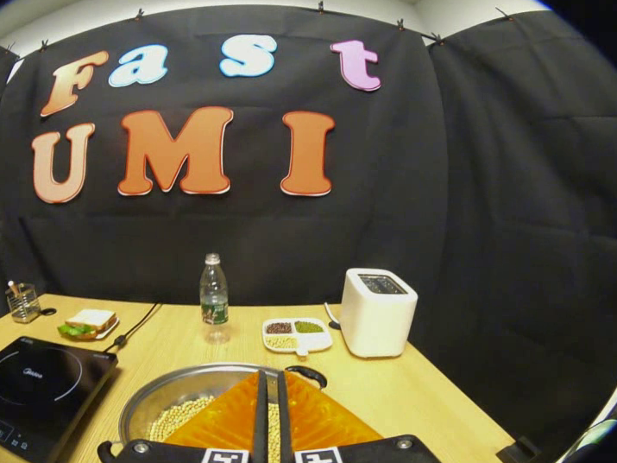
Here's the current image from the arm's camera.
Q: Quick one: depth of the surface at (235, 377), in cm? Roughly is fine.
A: 36
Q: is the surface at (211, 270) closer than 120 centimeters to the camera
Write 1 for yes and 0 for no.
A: 1
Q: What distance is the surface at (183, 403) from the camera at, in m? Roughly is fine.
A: 0.29
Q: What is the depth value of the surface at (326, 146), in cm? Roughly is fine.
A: 85
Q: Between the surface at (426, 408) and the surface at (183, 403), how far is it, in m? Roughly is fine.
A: 0.38
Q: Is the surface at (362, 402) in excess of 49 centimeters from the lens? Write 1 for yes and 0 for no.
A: 0
